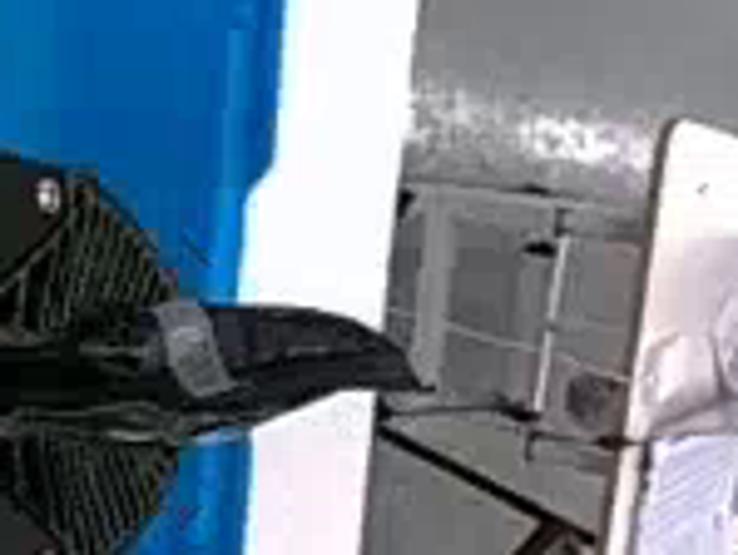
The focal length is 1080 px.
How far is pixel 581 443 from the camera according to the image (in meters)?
1.15

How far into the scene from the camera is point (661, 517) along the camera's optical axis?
1.17 m

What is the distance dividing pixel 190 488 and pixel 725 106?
3286mm

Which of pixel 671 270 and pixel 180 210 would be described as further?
pixel 671 270

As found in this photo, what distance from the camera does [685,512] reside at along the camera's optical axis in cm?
125.6

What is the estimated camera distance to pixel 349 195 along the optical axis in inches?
20.86

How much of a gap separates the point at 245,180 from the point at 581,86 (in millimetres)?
2305

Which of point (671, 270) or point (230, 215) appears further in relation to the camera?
point (671, 270)

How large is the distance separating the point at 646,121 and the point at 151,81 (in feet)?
8.84

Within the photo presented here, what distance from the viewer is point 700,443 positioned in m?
1.25

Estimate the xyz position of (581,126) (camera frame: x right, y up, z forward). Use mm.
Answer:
(517, 361, 2575)

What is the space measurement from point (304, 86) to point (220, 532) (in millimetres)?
215

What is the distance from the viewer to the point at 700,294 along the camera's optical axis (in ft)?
3.91

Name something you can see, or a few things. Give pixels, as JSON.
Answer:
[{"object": "black packet", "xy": [294, 359]}]

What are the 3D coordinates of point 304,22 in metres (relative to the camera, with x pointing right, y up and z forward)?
(-0.026, 0.110, 0.489)

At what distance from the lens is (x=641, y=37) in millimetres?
2783

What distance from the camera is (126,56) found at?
35.5cm

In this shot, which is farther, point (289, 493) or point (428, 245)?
point (428, 245)
